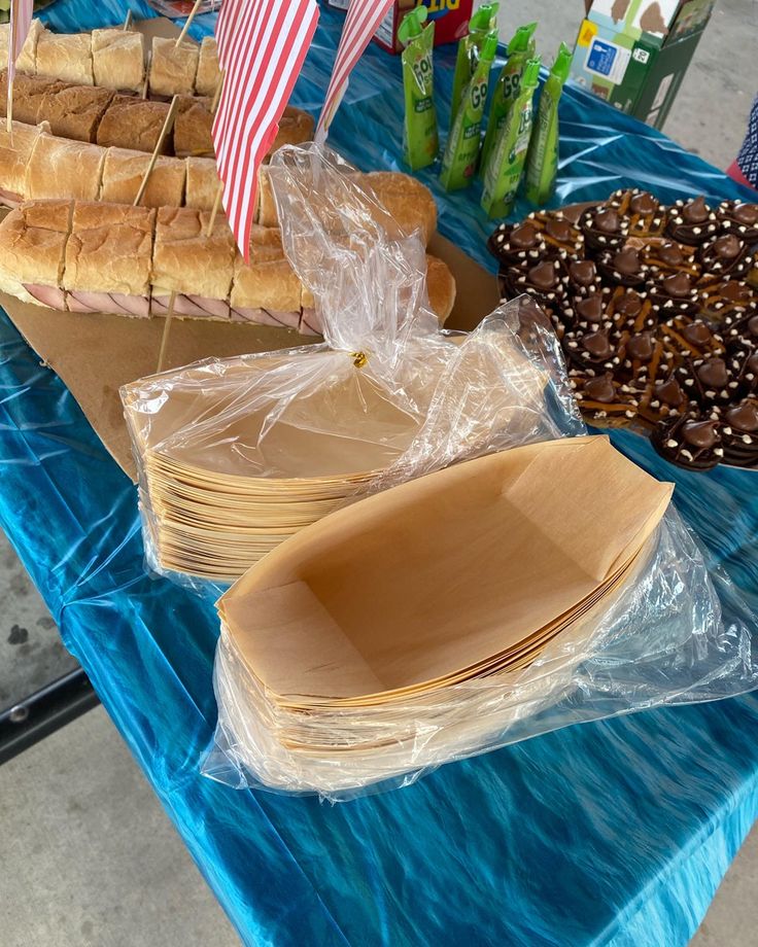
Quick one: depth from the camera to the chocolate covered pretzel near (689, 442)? 758 mm or so.
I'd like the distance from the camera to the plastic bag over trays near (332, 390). I'd say 695 mm.
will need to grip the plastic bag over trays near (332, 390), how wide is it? About 248 mm, judging by the image.
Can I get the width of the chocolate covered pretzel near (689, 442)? My estimate is 46 mm.
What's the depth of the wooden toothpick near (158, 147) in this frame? I'd estimate 760 mm.
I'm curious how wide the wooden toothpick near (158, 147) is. Probably around 3 mm.
